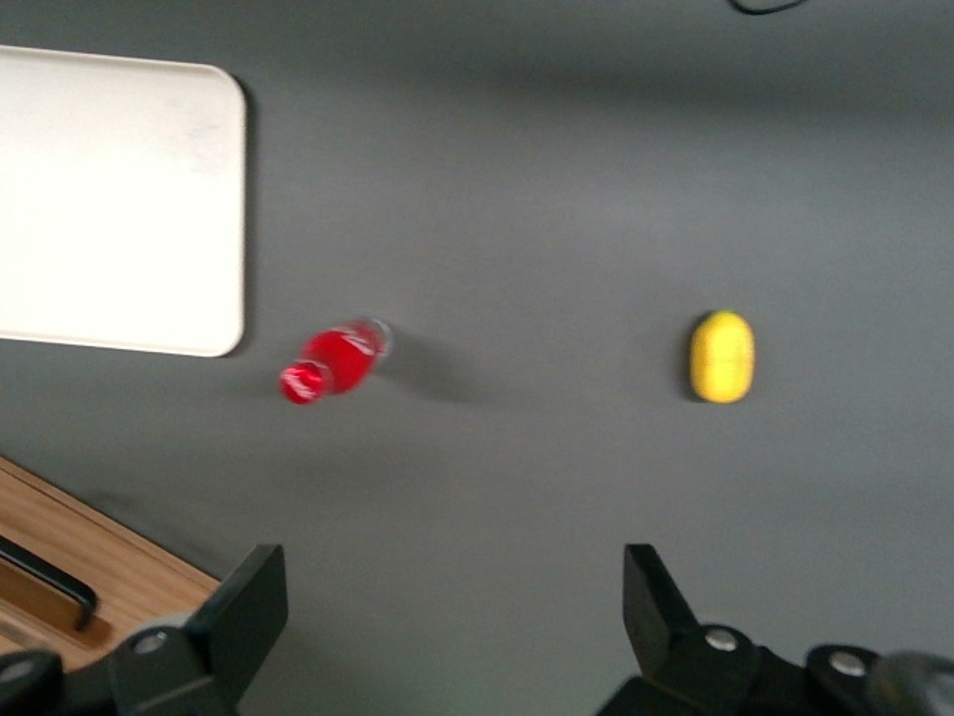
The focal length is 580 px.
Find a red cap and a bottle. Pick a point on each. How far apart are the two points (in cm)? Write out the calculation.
Red cap: pixel (303, 381), depth: about 38.6 cm
Bottle: pixel (346, 351), depth: about 44.4 cm
Difference across the image: about 2.6 cm
Depth difference = 44.4 - 38.6 = 5.8 cm
Straight-line distance = sqrt(difference across the image^2 + depth difference^2) = sqrt(2.6^2 + 5.8^2) = 6.4 cm
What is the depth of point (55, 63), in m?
0.516
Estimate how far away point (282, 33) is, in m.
0.511
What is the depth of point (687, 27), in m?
0.508
